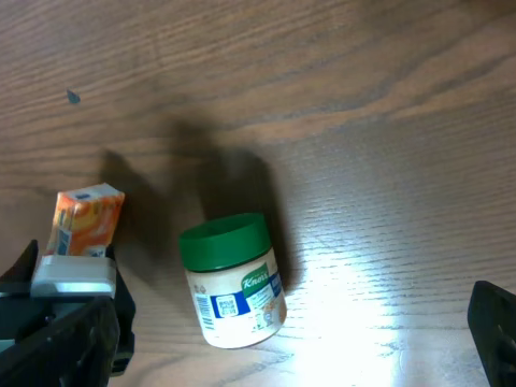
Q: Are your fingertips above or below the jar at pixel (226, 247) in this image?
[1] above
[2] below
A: [2]
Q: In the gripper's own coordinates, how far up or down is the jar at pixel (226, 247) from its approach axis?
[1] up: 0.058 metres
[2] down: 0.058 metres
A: [2]
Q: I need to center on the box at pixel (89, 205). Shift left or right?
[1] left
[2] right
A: [1]
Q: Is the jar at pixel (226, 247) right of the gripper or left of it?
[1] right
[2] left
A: [2]
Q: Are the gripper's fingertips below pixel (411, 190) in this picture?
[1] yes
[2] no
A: [1]
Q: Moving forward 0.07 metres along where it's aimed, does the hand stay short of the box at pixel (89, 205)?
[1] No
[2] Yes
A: [2]
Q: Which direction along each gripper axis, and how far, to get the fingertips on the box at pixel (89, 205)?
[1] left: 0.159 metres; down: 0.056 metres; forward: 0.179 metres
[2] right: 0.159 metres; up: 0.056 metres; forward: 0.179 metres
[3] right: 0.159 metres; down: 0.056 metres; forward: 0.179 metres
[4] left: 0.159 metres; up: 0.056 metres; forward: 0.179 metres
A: [1]
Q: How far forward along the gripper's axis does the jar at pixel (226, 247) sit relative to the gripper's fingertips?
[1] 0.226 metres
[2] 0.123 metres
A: [2]
